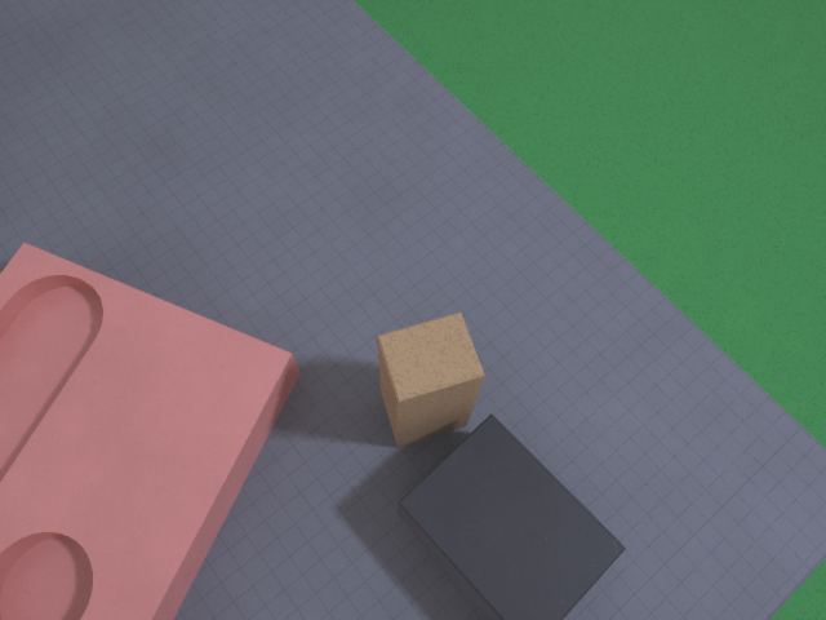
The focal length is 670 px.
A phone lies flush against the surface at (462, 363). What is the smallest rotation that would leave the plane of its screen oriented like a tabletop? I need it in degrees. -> 0
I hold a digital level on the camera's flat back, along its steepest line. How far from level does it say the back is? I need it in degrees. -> 24
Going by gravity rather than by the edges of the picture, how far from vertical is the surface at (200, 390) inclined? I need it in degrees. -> 90
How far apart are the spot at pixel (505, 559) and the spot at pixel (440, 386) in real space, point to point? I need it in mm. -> 72
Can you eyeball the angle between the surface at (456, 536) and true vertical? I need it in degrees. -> 90
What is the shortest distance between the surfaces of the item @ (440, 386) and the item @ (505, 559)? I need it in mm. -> 7
